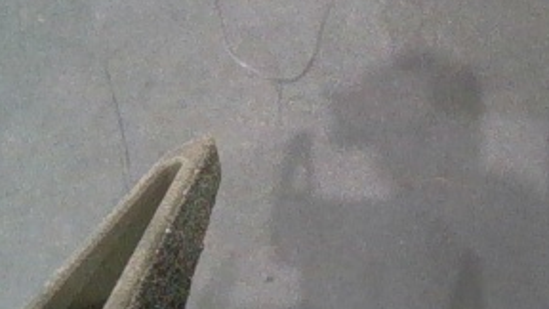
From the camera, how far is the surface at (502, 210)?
9.4 inches

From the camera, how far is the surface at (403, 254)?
9.9 inches

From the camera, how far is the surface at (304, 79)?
9.9 inches

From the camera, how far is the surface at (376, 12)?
9.5 inches

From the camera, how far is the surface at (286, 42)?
9.9 inches

